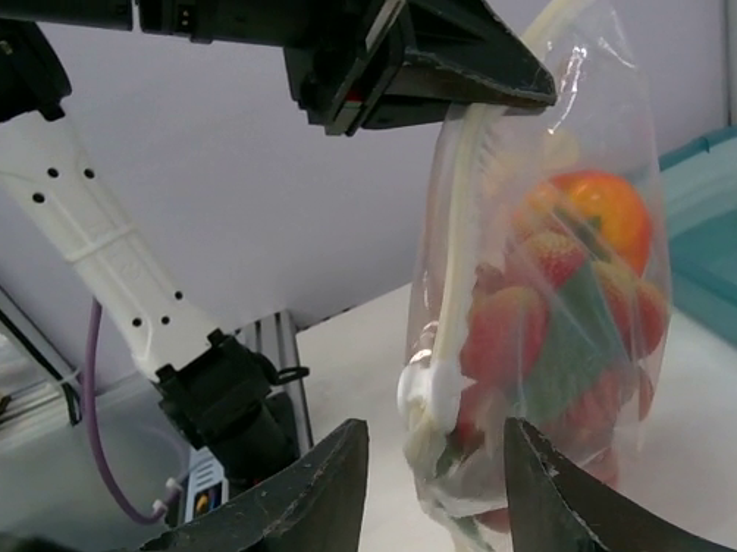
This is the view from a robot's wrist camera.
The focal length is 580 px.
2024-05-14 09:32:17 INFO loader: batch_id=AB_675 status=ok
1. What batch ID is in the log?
The batch ID is AB_675.
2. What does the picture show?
Robot grippers are handling a transparent zip bag of red and orange produce-like items over a white table.
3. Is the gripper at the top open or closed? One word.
Closed
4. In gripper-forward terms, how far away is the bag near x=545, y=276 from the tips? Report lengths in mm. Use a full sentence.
The forward offset of the bag near x=545, y=276 from the gripper's fingertips along the approach axis is 82 millimetres.
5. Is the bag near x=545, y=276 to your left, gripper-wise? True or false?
False
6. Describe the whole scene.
A clear zip bag holding red and orange fruit-like items is held up by a black gripper above a white surface. A white robot arm with black joints is on the left, and the dark fingers of another gripper reach in from the bottom. A teal container sits at the right edge, with a pale wall behind.
